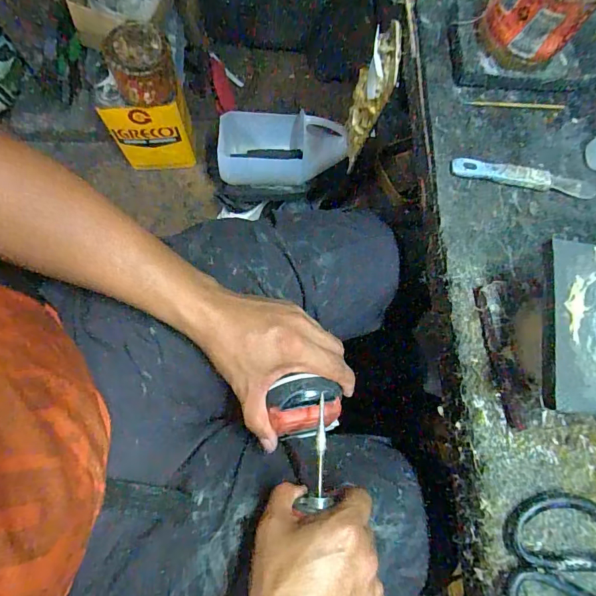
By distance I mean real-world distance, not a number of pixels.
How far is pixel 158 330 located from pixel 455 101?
1.162 feet

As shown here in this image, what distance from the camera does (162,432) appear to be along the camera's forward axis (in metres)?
0.366

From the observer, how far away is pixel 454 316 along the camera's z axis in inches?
13.73

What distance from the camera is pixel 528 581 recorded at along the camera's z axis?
295 millimetres

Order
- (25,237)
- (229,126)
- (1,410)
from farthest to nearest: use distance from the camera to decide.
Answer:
(229,126) > (25,237) > (1,410)

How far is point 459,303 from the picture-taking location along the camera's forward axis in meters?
0.350

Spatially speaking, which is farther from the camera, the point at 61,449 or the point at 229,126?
the point at 229,126

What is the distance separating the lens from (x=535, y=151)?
1.302ft

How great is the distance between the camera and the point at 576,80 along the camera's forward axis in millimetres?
417

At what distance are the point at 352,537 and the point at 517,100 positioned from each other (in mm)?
419

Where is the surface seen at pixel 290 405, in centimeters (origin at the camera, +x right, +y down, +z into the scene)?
(-0.6, 9.0, 34.9)

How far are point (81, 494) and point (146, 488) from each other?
64mm

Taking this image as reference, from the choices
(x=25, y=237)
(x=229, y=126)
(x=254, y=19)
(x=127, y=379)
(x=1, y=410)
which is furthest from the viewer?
(x=254, y=19)

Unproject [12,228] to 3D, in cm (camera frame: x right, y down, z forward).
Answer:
(-21.0, -5.1, 30.7)

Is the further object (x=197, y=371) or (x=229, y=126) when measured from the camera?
(x=229, y=126)

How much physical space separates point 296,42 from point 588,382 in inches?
40.34

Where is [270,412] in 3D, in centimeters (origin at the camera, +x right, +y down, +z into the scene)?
(-2.3, 9.9, 36.0)

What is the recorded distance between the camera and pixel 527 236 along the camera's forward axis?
14.68 inches

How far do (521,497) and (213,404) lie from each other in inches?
10.27

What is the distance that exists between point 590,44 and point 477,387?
380 mm

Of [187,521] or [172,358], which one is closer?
[187,521]

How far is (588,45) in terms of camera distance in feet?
1.408

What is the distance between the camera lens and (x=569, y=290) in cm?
27.6
